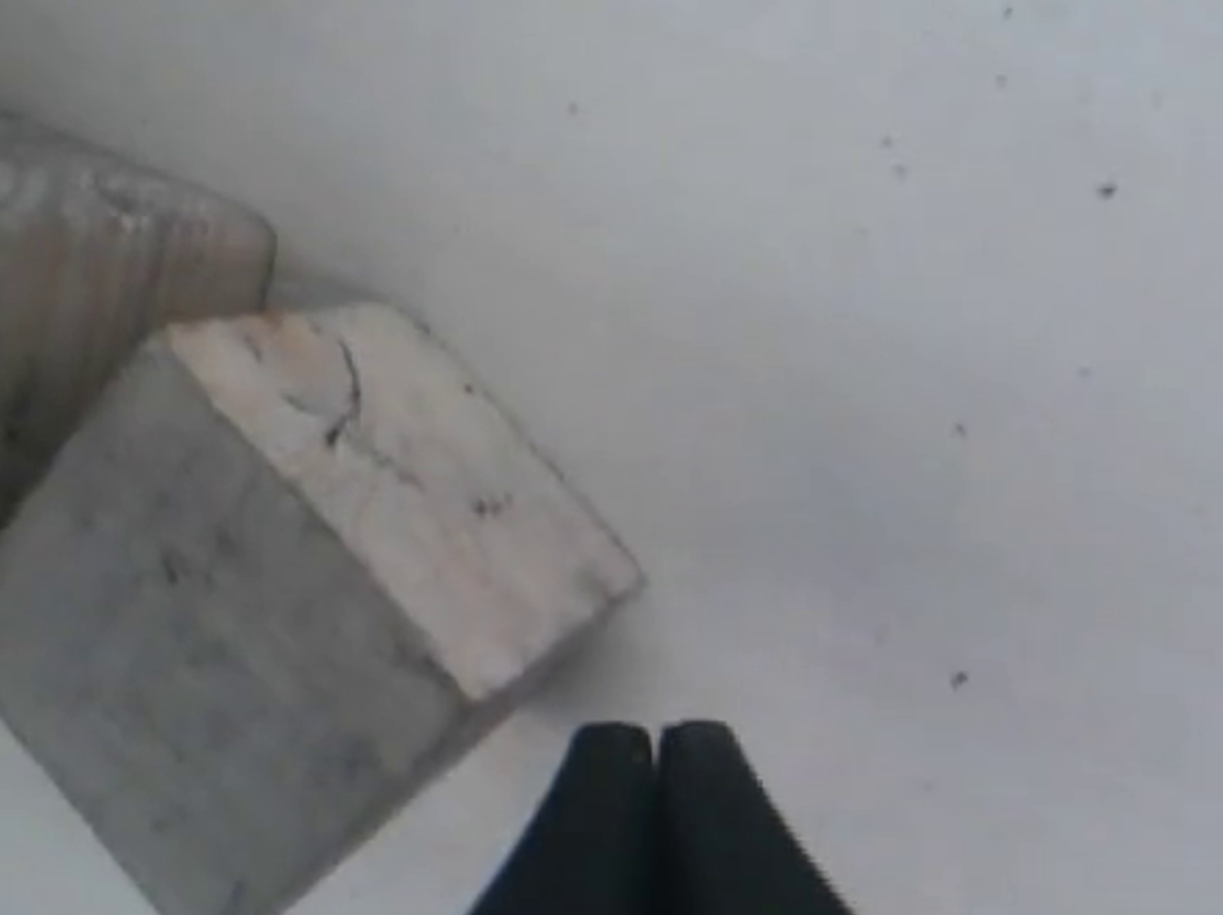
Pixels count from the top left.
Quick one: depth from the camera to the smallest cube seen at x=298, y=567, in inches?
Roughly 4.2 inches from the viewpoint.
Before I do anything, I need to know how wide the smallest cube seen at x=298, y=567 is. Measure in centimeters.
5.2 centimeters, roughly.
